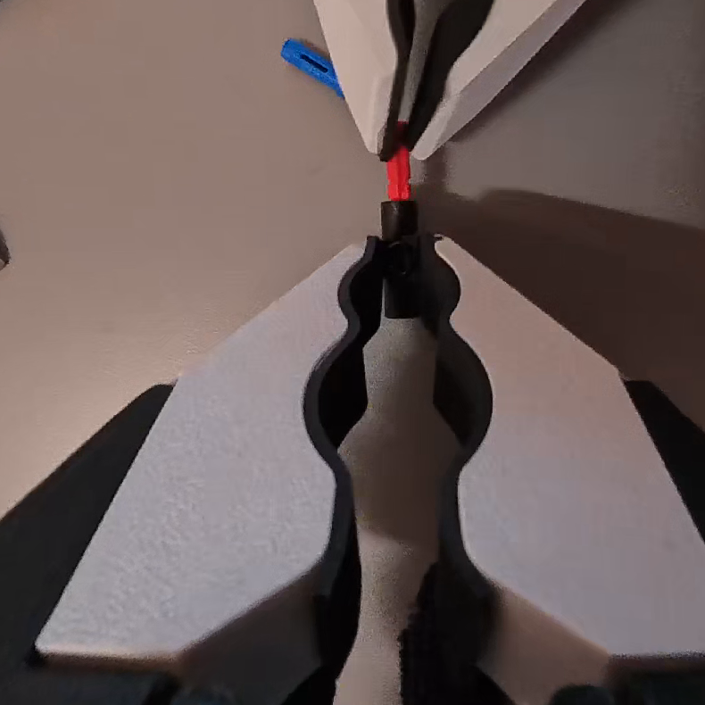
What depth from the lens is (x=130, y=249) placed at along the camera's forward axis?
0.559 feet

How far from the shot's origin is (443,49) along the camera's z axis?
0.116m

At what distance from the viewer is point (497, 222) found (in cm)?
15.5

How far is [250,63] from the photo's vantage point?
0.526 feet

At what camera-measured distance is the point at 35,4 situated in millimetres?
168

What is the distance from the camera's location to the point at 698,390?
0.497 feet

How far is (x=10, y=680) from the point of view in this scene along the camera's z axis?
0.065 meters

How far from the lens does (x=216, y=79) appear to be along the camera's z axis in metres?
0.162

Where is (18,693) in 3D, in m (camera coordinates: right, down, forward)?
(-0.028, 0.028, 0.064)

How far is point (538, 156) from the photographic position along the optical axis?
0.152 metres
